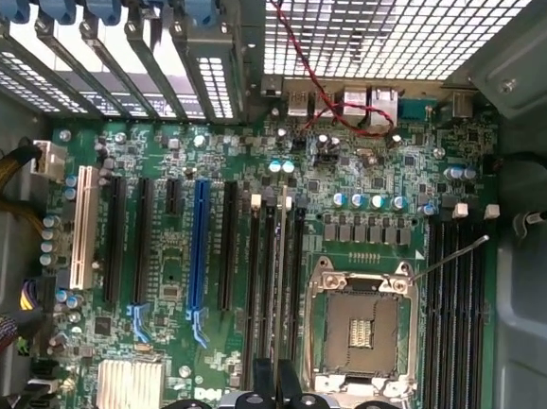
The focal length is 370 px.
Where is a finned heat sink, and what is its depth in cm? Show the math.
Position in the image: (129, 389)
Edges: (97, 392), (162, 395)
Size in the image = √((162 - 97)² + (395 - 392)²) = 65 px
Real size ≈ 4.5 cm
Distance = focal length · real size / size in the image = 370 · 4.5 / 65 = 25.6 cm
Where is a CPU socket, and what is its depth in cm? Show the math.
Position in the image: (359, 331)
Edges: (303, 332), (416, 337)
Size in the image = √((416 - 303)² + (337 - 332)²) = 113 px
Real size ≈ 7.8 cm
Distance = focal length · real size / size in the image = 370 · 7.8 / 113 = 25.5 cm
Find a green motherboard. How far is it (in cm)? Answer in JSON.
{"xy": [169, 272], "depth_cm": 26.8}
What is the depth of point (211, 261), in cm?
26.7
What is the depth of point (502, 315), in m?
0.251
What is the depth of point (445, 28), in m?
0.174
